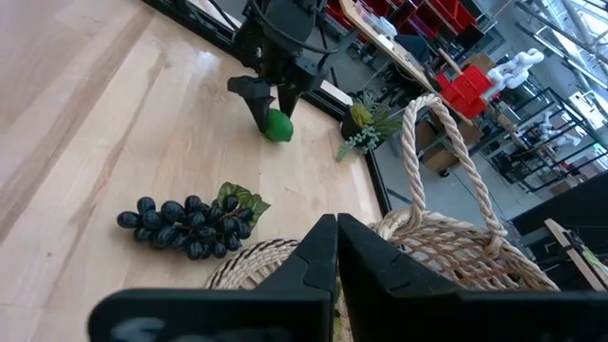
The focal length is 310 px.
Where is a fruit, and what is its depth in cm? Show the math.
Position in the image: (127, 218)
Opposite edges: (117, 220), (141, 220)
Size in the image = 141 − 117 = 24 px
Physical size ≈ 2.1 cm
Distance from the camera = focal length × physical size / size in the image = 310 × 2.1 / 24 = 27.1 cm
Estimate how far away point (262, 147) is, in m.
0.53
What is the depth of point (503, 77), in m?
2.83
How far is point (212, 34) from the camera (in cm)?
60.5
